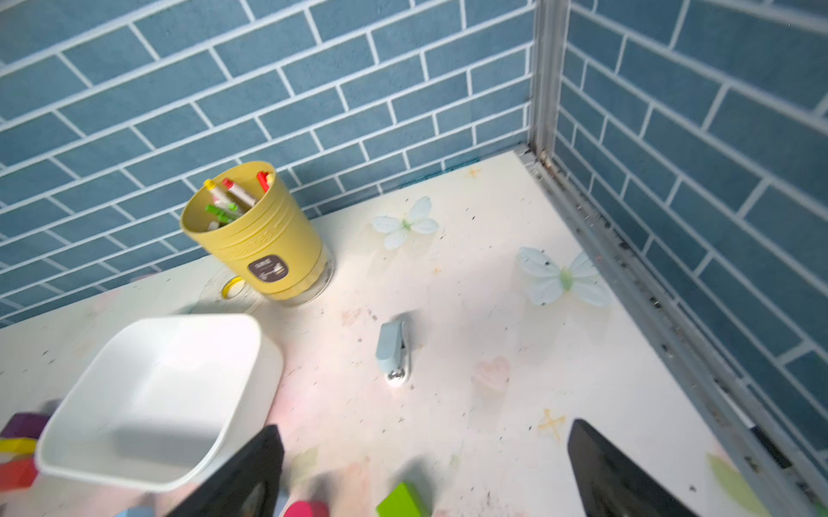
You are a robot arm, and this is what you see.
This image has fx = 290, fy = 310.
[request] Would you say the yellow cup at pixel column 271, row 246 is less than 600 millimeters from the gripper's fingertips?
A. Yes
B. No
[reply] A
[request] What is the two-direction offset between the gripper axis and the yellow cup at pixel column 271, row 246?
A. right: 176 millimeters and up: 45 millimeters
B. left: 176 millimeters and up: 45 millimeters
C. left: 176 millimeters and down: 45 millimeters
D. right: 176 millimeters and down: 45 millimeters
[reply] C
